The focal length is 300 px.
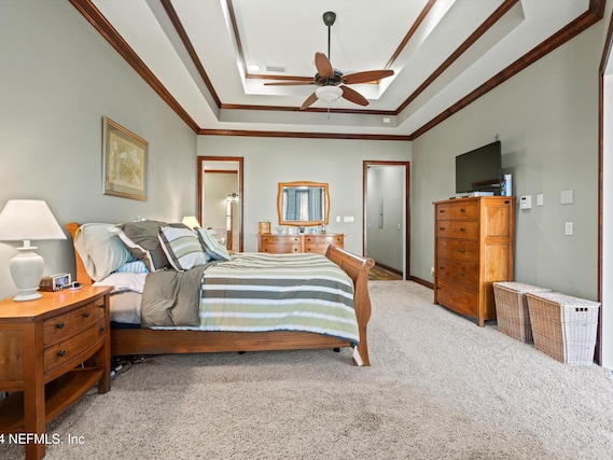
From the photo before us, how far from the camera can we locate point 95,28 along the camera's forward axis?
244 cm

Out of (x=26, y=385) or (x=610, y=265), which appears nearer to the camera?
(x=26, y=385)

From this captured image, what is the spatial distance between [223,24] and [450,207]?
3.19 meters

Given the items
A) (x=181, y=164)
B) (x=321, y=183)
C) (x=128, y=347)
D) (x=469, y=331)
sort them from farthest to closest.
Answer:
(x=321, y=183) > (x=181, y=164) > (x=469, y=331) > (x=128, y=347)

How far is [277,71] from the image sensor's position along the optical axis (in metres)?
4.29

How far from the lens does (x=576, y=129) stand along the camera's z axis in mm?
2497

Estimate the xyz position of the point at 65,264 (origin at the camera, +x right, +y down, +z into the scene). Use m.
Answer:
(-1.75, 0.25, 2.17)

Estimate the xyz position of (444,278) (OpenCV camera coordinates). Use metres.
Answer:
(1.77, 0.62, 3.78)

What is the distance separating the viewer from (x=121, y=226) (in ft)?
7.67

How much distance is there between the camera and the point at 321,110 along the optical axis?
516cm

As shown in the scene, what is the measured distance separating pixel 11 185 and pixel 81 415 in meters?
1.38

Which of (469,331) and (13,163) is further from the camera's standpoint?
(469,331)

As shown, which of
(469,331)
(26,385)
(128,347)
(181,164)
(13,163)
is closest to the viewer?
(26,385)

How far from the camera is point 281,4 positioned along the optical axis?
290 cm

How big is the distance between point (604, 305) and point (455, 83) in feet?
9.05

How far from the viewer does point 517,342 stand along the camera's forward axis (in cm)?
270

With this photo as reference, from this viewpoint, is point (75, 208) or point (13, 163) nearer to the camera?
point (13, 163)

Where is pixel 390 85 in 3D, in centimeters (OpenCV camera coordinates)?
(122, -208, 426)

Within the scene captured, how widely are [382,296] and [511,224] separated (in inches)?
77.4

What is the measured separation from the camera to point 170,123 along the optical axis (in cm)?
415

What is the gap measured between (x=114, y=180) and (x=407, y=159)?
4.93m

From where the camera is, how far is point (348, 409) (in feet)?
5.66

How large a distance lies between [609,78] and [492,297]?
6.90 ft
